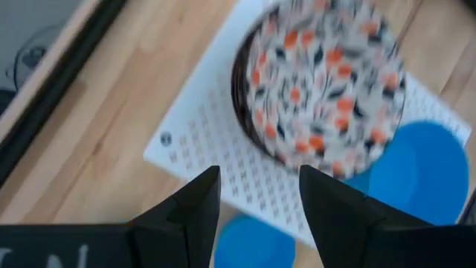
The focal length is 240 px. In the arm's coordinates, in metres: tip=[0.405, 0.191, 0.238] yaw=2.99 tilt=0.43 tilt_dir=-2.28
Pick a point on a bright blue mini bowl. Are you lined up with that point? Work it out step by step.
Bright blue mini bowl: at (253, 246)
Going straight down, the gripper lands at: (222, 158)
Error right in the image ≈ 0.071 m
Error up in the image ≈ -0.149 m
Image right, in the arm's axes = (cos(yaw), sin(yaw)) = (cos(2.99), sin(2.99)) = (-0.989, 0.151)
Image up, in the arm's axes = (-sin(yaw), cos(yaw)) = (-0.151, -0.989)
Move = error right × image right + error up × image up = 0.071 × (-0.989, 0.151) + (-0.149) × (-0.151, -0.989) = (-0.048, 0.158) m
Goal = tip + move = (0.405, 0.191) + (-0.048, 0.158) = (0.357, 0.349) m
Distance to move = √((-0.048)² + 0.158²) = 0.165 m
Lined up (within 0.02 m)? 0.165 ≥ 0.02, so no
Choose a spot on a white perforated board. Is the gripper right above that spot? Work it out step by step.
White perforated board: at (198, 141)
Going straight down, the gripper lands at: (222, 158)
Error right in the image ≈ -0.022 m
Error up in the image ≈ 0.017 m
Image right, in the arm's axes = (cos(yaw), sin(yaw)) = (cos(2.99), sin(2.99)) = (-0.989, 0.151)
Image up, in the arm's axes = (-sin(yaw), cos(yaw)) = (-0.151, -0.989)
Move = error right × image right + error up × image up = -0.022 × (-0.989, 0.151) + 0.017 × (-0.151, -0.989) = (0.019, -0.020) m
Goal = tip + move = (0.405, 0.191) + (0.019, -0.020) = (0.424, 0.171) m
Distance to move = √(0.019² + (-0.020)²) = 0.028 m
Lined up (within 0.02 m)? 0.028 ≥ 0.02, so no
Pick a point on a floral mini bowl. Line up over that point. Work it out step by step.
Floral mini bowl: at (317, 78)
Going straight down, the gripper lands at: (222, 158)
Error right in the image ≈ 0.063 m
Error up in the image ≈ 0.063 m
Image right, in the arm's axes = (cos(yaw), sin(yaw)) = (cos(2.99), sin(2.99)) = (-0.989, 0.151)
Image up, in the arm's axes = (-sin(yaw), cos(yaw)) = (-0.151, -0.989)
Move = error right × image right + error up × image up = 0.063 × (-0.989, 0.151) + 0.063 × (-0.151, -0.989) = (-0.072, -0.053) m
Goal = tip + move = (0.405, 0.191) + (-0.072, -0.053) = (0.333, 0.138) m
Distance to move = √((-0.072)² + (-0.053)²) = 0.089 m
Already lined up (within 0.02 m)? 0.089 ≥ 0.02, so no
